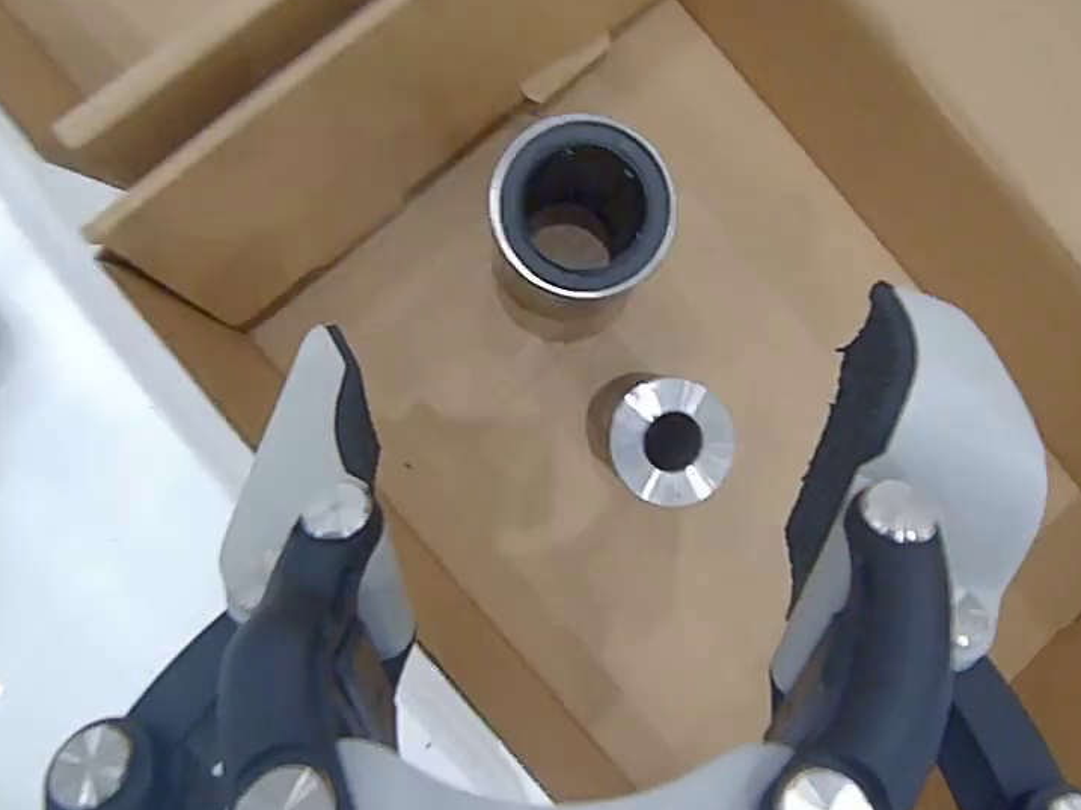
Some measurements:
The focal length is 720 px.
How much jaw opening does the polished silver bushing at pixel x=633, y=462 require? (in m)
0.038 metres

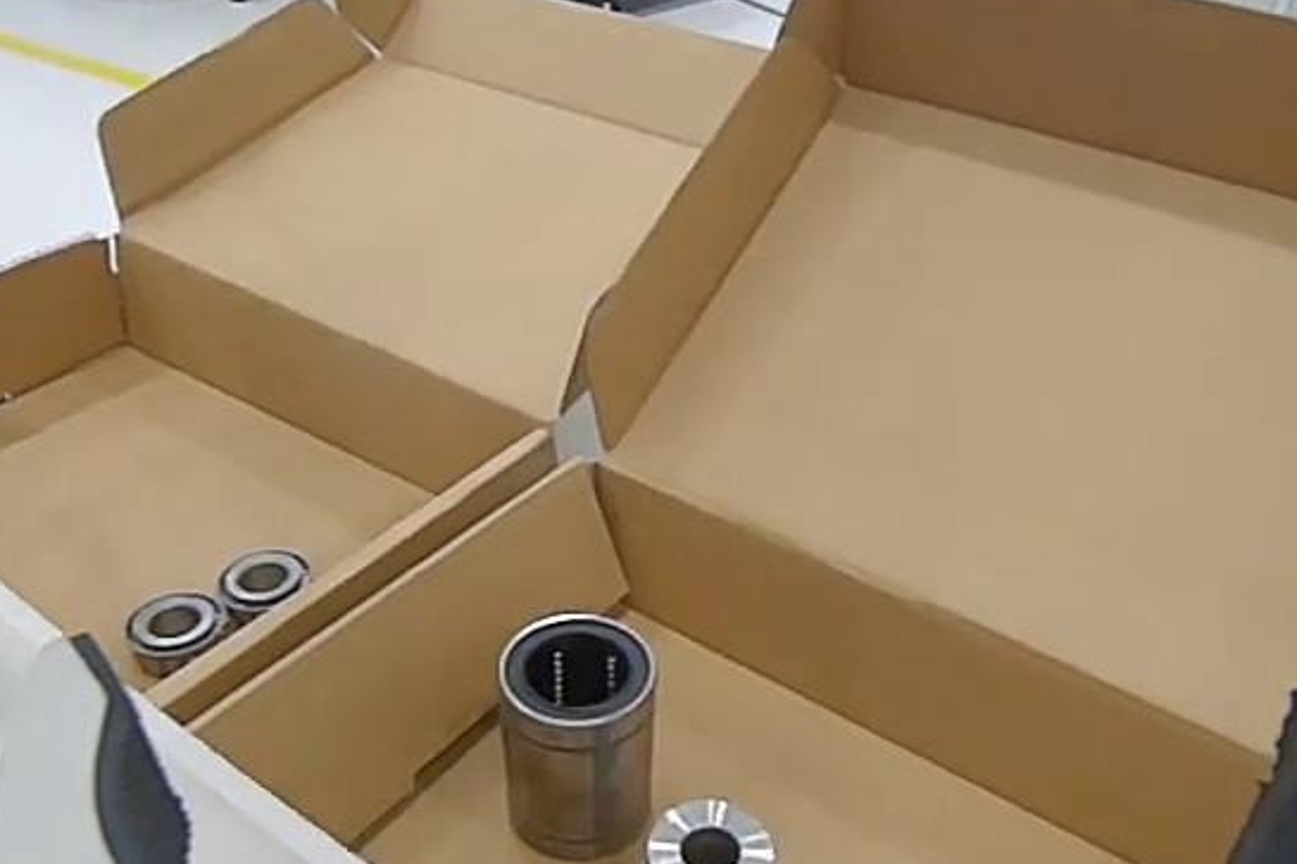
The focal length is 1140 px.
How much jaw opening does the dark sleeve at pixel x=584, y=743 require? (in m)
0.047 metres

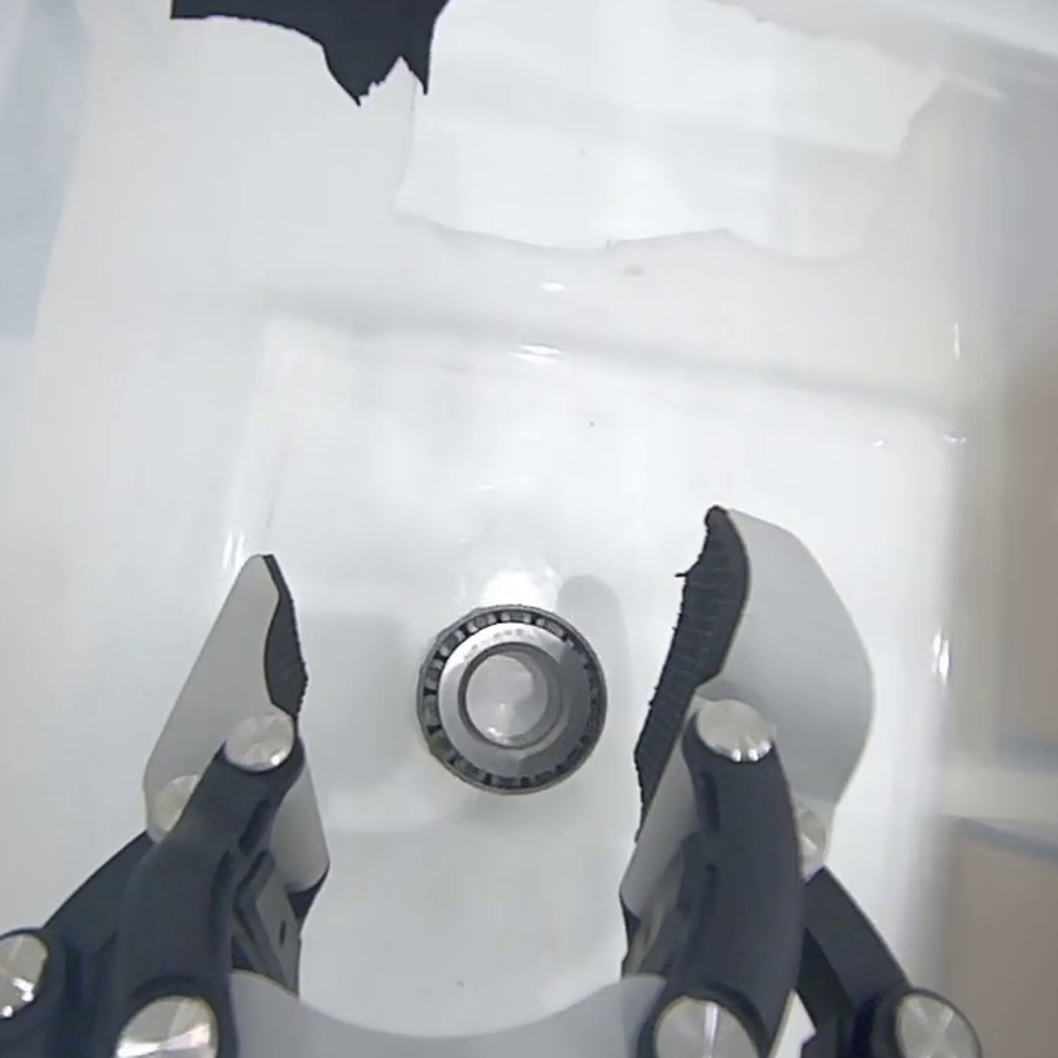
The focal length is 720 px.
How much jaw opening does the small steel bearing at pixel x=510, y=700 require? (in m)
0.037 metres

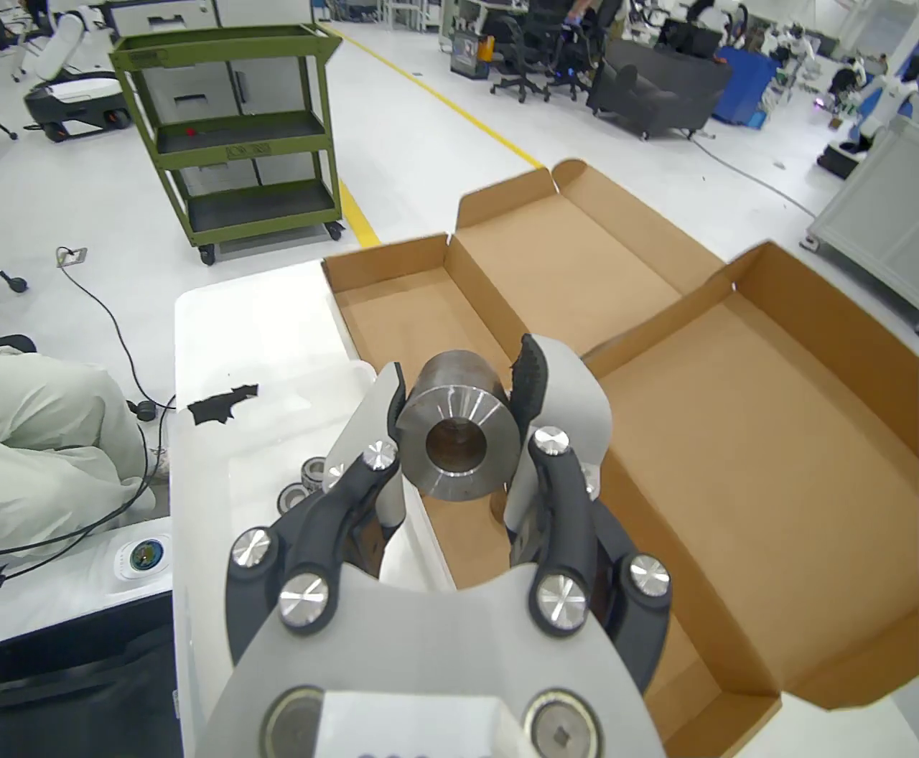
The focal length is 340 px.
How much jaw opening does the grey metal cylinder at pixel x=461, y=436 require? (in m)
0.035 metres

